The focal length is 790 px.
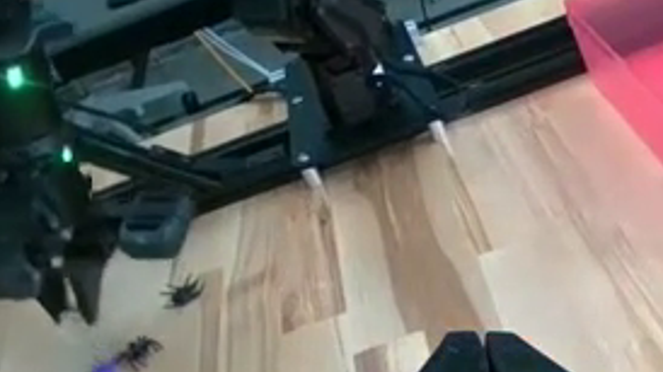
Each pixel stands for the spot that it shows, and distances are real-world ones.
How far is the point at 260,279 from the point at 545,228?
0.658 ft

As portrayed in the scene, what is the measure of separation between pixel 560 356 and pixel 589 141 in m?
0.199

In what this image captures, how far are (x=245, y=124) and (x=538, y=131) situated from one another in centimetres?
30.4

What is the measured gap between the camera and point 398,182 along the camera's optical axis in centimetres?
59.1

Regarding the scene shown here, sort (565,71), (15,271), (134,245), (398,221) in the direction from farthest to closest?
(565,71) → (398,221) → (134,245) → (15,271)

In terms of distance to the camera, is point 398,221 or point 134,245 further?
point 398,221

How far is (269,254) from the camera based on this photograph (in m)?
0.576

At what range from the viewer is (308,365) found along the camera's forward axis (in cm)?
46.5

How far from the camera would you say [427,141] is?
0.626 meters

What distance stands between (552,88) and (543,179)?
12.4 centimetres

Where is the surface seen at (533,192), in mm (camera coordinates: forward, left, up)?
(520, -137, -4)

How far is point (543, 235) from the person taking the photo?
479mm

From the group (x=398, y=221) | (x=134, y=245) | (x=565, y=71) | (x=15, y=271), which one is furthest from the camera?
(x=565, y=71)

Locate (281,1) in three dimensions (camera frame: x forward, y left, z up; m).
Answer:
(0.568, 0.033, 0.130)

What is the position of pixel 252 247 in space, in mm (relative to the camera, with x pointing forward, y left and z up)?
(593, 56, -47)

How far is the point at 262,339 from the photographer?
19.77 inches

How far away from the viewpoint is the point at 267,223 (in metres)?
0.611

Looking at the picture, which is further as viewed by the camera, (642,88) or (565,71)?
(565,71)

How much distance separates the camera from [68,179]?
0.485 metres

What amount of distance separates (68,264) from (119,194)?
200 mm

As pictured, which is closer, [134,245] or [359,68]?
[134,245]

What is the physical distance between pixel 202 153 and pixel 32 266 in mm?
271

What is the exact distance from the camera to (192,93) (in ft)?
9.751
